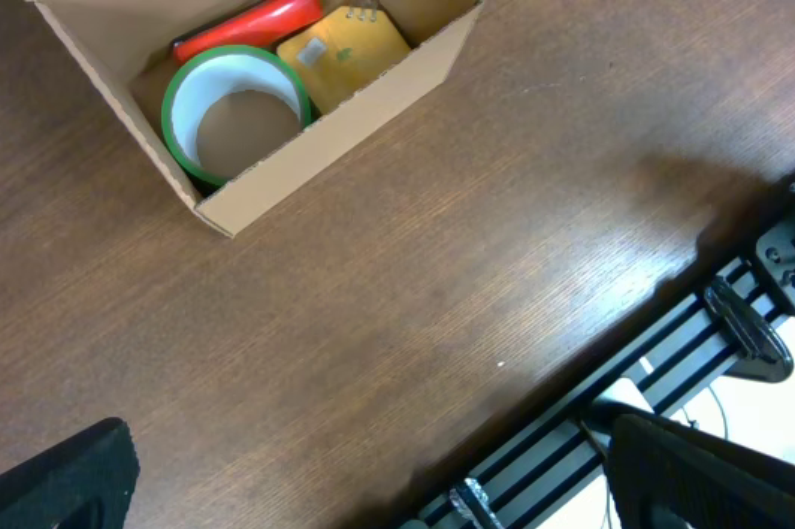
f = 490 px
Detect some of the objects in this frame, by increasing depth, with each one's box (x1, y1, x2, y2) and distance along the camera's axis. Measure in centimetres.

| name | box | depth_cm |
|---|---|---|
| open cardboard box | [34, 0, 481, 236] | 30.6 |
| green tape roll | [161, 45, 312, 187] | 31.3 |

